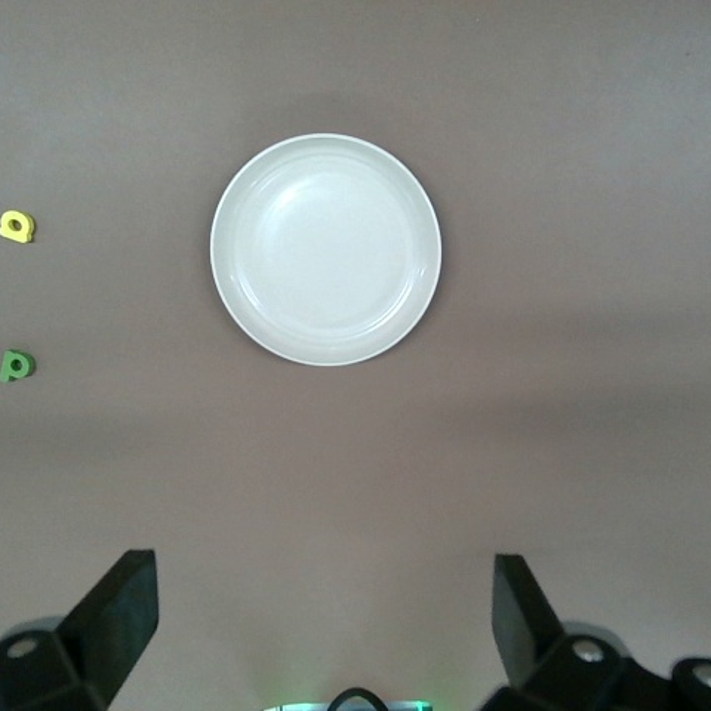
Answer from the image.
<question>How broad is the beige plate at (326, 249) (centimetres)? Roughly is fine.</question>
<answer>20</answer>
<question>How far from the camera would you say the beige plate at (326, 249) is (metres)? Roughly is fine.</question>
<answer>0.51</answer>
